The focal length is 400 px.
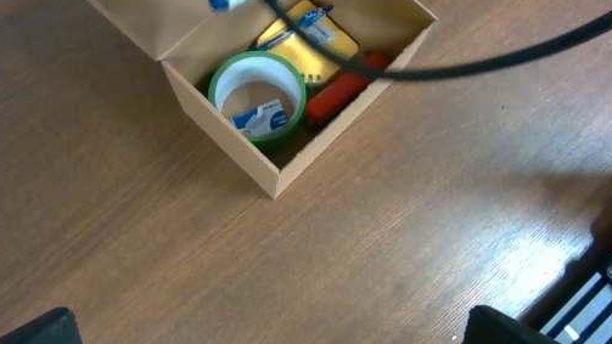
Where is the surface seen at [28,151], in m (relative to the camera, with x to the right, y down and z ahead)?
(-0.281, -0.021, 0.379)

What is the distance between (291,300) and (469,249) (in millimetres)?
183

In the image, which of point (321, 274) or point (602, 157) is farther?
point (602, 157)

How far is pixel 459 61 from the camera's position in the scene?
45.0cm

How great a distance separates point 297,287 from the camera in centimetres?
37.3

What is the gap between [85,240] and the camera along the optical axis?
14.29 inches

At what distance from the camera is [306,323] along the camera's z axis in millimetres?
366

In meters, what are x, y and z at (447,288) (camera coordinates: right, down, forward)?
(0.136, 0.113, 0.388)

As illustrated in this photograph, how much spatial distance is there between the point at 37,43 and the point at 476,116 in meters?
0.478

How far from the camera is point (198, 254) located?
371 mm

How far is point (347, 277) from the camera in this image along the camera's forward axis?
1.248ft

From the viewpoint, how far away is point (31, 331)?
7.3cm

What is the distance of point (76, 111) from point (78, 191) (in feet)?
0.281

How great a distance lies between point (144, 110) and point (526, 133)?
40.3cm

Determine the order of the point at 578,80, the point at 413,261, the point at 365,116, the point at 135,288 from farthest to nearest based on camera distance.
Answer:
the point at 578,80, the point at 365,116, the point at 413,261, the point at 135,288

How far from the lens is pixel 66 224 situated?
365 millimetres

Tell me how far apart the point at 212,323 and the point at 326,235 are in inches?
5.39

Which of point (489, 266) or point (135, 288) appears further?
point (489, 266)

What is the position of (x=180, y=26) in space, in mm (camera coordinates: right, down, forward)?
(-103, -120, 320)

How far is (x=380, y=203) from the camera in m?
0.401

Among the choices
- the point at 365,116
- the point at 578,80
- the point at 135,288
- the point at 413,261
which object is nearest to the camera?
the point at 135,288

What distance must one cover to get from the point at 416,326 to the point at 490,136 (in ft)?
0.694

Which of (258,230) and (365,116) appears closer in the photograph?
(258,230)
